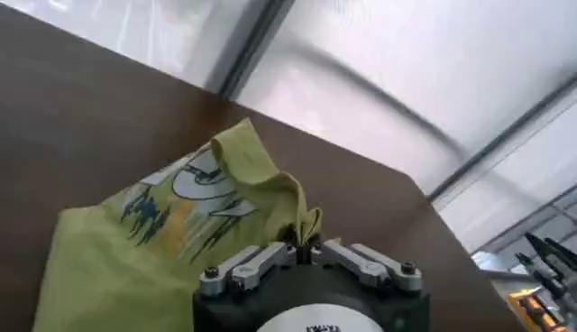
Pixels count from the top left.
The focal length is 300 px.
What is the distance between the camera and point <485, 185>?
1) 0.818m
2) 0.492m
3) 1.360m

3

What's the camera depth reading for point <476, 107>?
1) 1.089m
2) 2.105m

1

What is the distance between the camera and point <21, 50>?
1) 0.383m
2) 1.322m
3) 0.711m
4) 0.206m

1

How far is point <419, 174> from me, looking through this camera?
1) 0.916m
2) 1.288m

2

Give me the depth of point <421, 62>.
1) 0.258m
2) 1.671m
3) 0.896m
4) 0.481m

3

